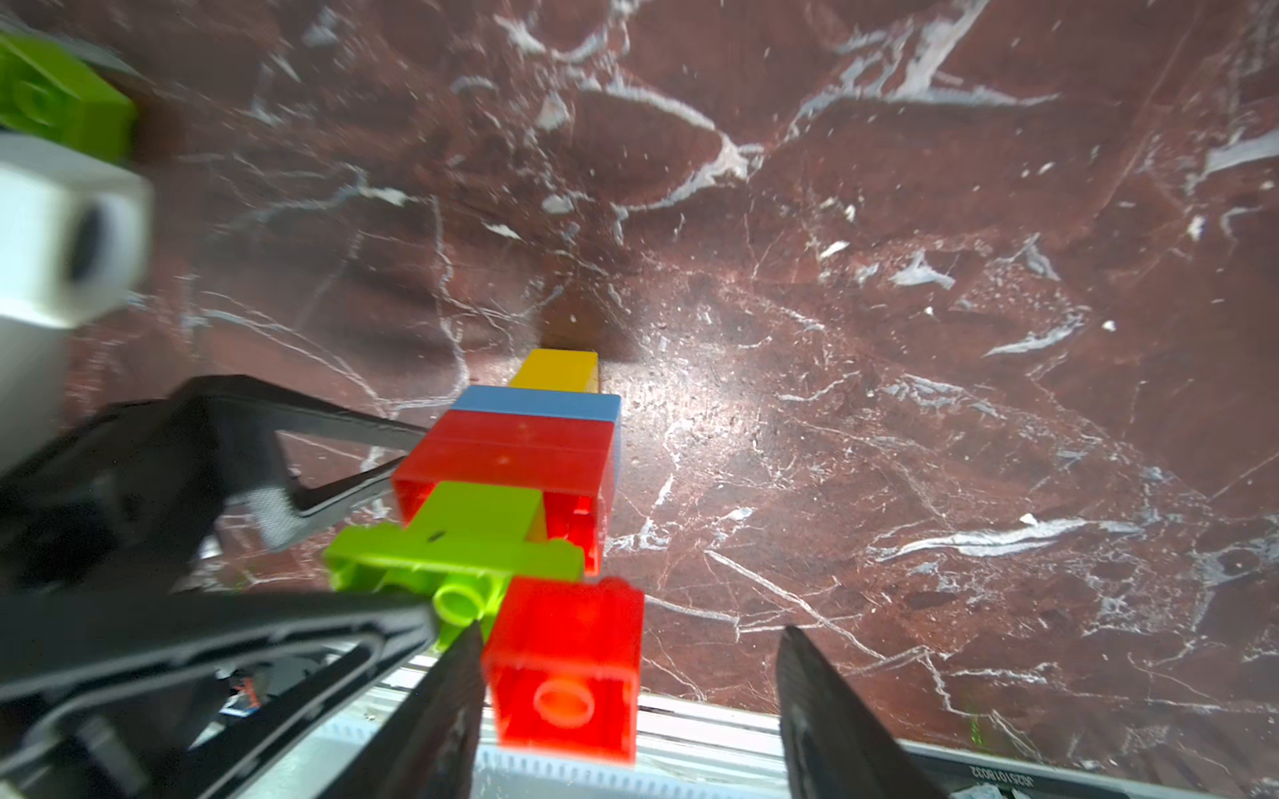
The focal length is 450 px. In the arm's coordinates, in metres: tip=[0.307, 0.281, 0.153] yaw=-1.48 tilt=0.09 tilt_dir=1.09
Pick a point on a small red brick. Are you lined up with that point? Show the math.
Small red brick: pixel (568, 663)
Going straight down, the gripper lands at: (632, 647)
Error right in the image ≈ -0.013 m
Error up in the image ≈ 0.000 m
Image right, in the arm's axes = (cos(yaw), sin(yaw)) = (cos(-1.48), sin(-1.48)) = (0.091, -0.996)
Image up, in the arm's axes = (-sin(yaw), cos(yaw)) = (0.996, 0.091)
Move = error right × image right + error up × image up = -0.013 × (0.091, -0.996) + 0.000 × (0.996, 0.091) = (-0.001, 0.013) m
New position = tip + move = (0.307, 0.281) + (-0.001, 0.013) = (0.306, 0.294) m
Distance to move = √((-0.001)² + 0.013²) = 0.013 m
Lined up (within 0.02 m)? 0.013 < 0.02, so yes
